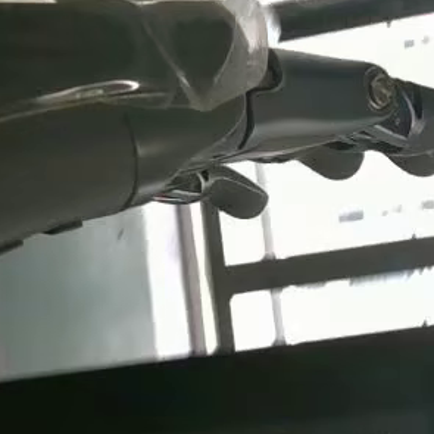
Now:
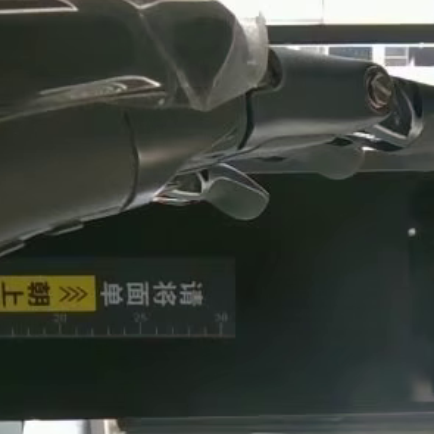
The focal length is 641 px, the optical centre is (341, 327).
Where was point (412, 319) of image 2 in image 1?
out of view
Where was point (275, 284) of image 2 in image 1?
out of view
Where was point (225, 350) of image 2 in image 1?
out of view
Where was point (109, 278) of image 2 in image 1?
out of view
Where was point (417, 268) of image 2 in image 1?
out of view
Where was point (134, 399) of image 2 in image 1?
out of view
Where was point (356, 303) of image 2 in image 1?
out of view
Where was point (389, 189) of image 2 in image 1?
out of view
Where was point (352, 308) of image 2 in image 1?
out of view
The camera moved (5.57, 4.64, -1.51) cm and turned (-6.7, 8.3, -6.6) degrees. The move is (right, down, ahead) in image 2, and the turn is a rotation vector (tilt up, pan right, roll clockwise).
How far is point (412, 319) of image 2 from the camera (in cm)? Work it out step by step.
Match in image 1: out of view, so can't triangulate
Estimated depth ≈ 39.2 cm
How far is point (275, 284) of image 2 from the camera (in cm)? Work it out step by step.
Match in image 1: out of view, so can't triangulate
Estimated depth ≈ 38.7 cm
